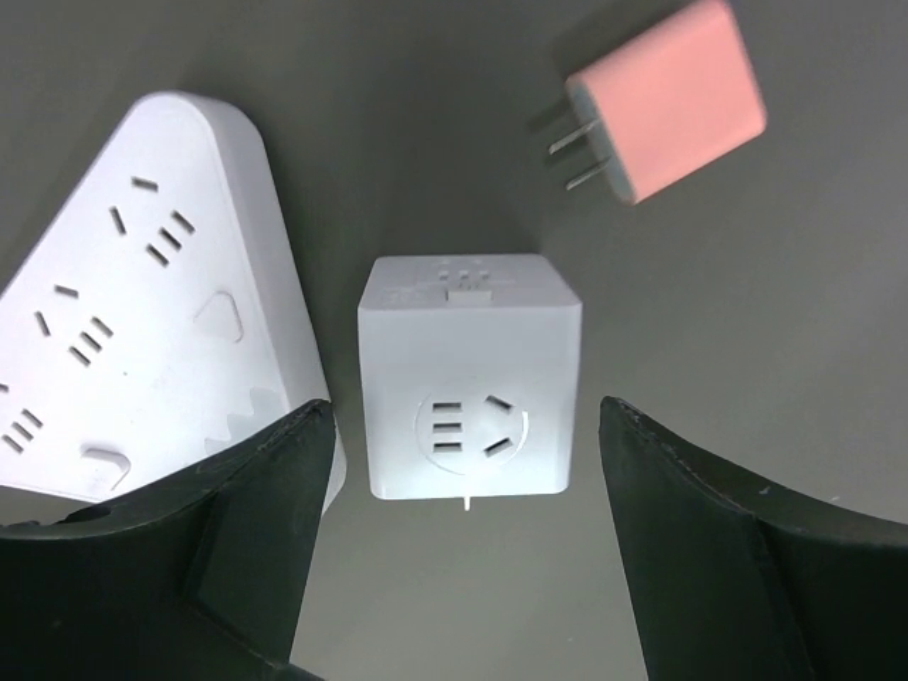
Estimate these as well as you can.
Please provide the x, y, z coordinates, in cm, of the pink plug in a frame centered at the closed fingertips of the gripper and aligned with the camera (x right, y down, z forward).
=> (5.8, -8.6, 0.5)
Please report the offset of the white power strip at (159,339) from the fingertips as a signed x, y, z triple in cm along the camera axes x right, y down, z forward.
=> (-8.8, -2.0, 1.0)
Compute the offset of the white cube socket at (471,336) from the fingertips (where they meet when closed) in the camera frame, x right, y down, z forward, in cm.
=> (0.2, -2.0, -0.7)
